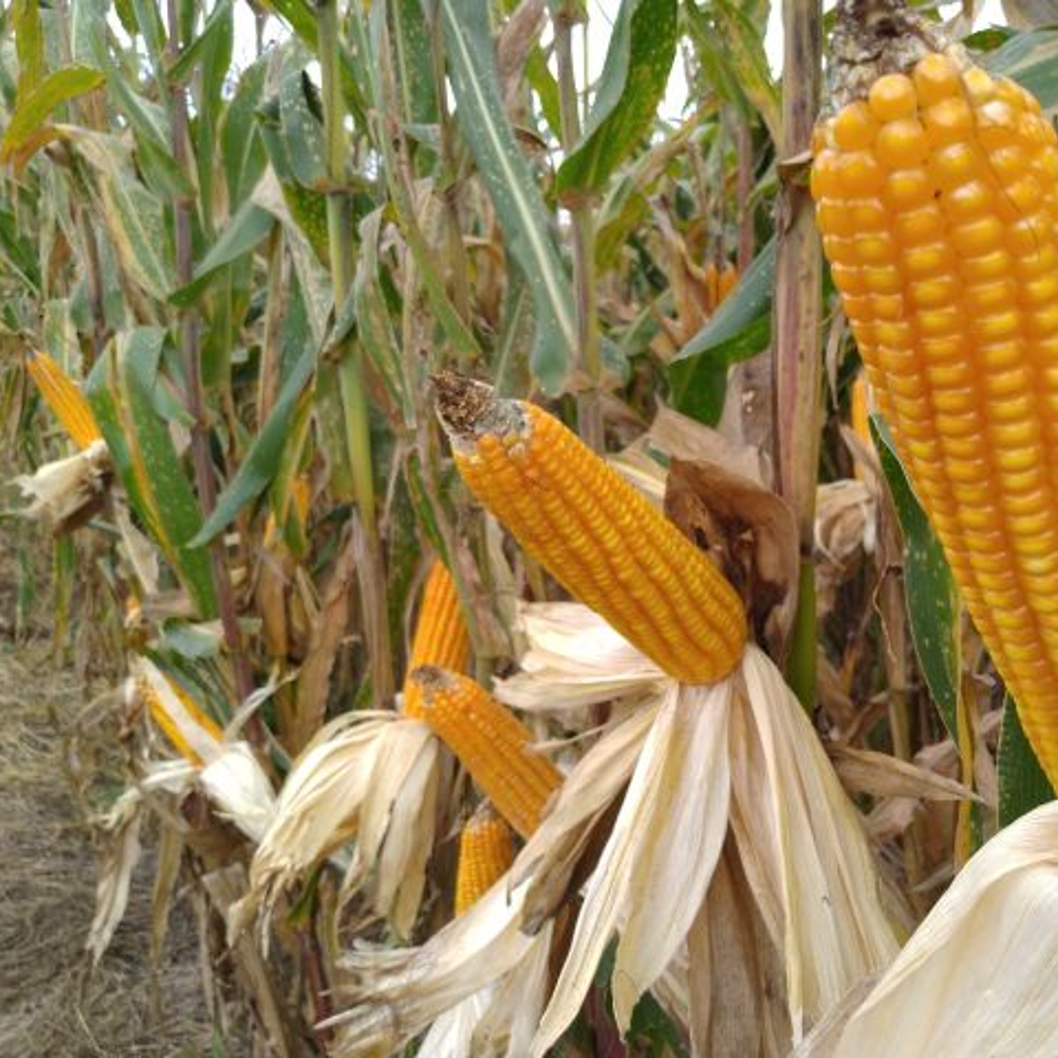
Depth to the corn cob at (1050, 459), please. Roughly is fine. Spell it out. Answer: forty-four centimetres
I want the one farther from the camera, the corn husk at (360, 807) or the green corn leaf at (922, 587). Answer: the corn husk
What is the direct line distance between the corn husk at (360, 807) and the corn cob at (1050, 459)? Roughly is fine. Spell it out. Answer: fifty-seven centimetres
